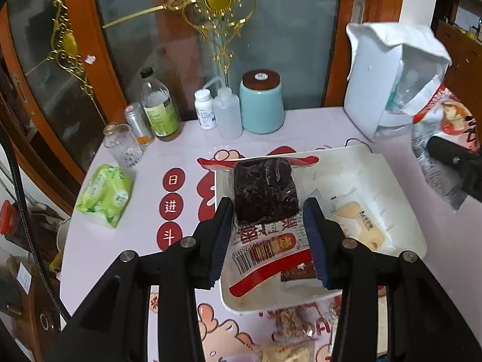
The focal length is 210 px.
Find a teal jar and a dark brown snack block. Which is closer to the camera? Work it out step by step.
Teal jar: pixel (262, 102), depth ≈ 45.6 cm
Dark brown snack block: pixel (265, 192), depth ≈ 12.5 cm
Depths: 12.5 < 45.6
Closer: dark brown snack block
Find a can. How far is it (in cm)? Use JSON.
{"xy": [138, 124], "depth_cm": 45.4}
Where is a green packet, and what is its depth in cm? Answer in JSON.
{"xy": [106, 194], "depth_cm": 34.9}
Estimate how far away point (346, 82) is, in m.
0.56
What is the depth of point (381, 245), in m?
0.30
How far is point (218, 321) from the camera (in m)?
0.24
